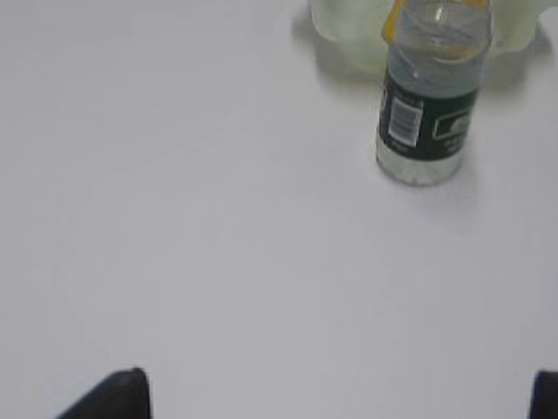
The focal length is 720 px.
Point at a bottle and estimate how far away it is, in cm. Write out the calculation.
Position in the image: (440, 24)
Edge pixels: (390, 42), (488, 49)
Size in pixels = sqrt((488 - 390)^2 + (49 - 42)^2) = 98 px
Physical size ≈ 5.6 cm
Depth = focal length * physical size / size in pixels = 720 * 5.6 / 98 = 41.1 cm
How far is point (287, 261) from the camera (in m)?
0.432
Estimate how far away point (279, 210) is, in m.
0.459
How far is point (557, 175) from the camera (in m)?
0.488
